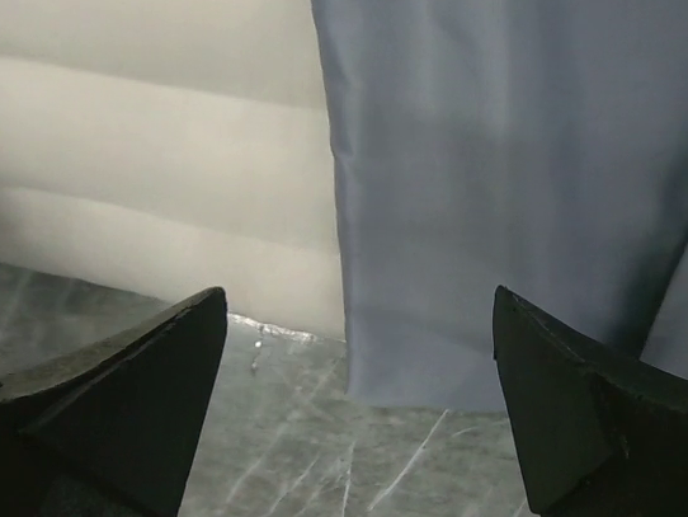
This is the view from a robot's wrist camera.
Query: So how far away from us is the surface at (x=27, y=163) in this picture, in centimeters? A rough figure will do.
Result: It's about 25 centimeters away.
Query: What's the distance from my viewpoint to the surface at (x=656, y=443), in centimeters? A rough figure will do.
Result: That's 6 centimeters.
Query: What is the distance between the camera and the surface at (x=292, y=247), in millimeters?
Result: I'd say 244 millimeters.
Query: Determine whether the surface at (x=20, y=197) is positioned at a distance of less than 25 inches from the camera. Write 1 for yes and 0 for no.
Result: 1
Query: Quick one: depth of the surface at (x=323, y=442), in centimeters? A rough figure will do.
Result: The camera is 34 centimeters from the surface at (x=323, y=442).
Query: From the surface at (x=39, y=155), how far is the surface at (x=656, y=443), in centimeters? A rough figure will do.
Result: The distance is about 27 centimeters.
